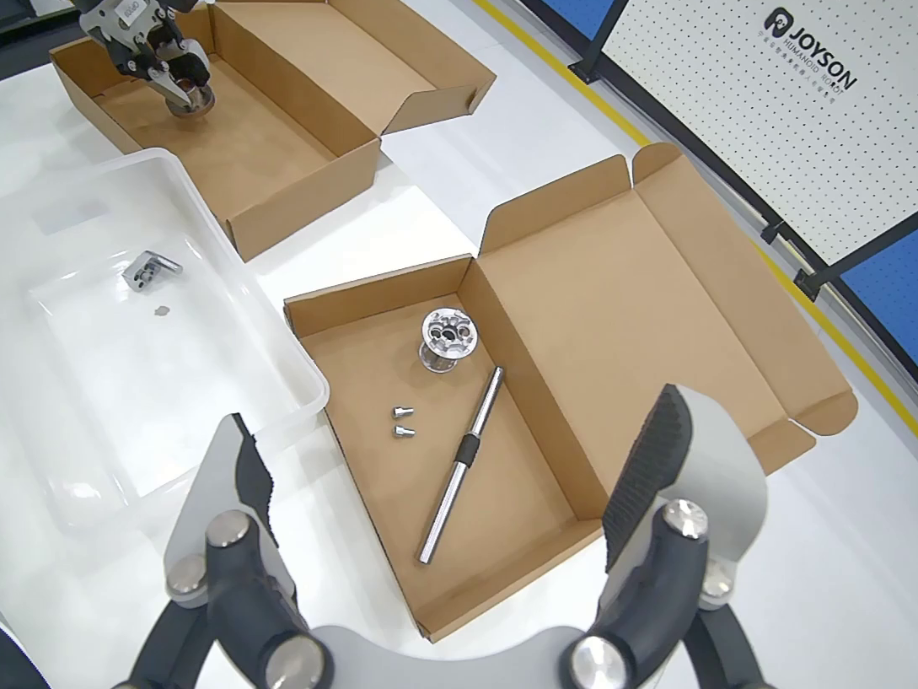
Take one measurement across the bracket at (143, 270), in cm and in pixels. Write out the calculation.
True span ~ 4.5 cm
Edges: (125, 280), (168, 259)
Span in pixels = sqrt((168 - 125)**2 + (280 - 259)**2) = 48 px
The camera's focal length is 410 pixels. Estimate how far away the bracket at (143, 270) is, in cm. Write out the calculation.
Distance = focal length * true span / span in pixels = 410 * 4.5 / 48 = 38.4 cm
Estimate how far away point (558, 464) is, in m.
0.43
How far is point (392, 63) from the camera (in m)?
0.59
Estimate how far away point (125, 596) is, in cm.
30.7
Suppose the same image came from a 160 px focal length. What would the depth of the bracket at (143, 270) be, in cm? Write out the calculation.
Distance = focal length * true span / span in pixels = 160 * 4.5 / 48 = 15.0 cm
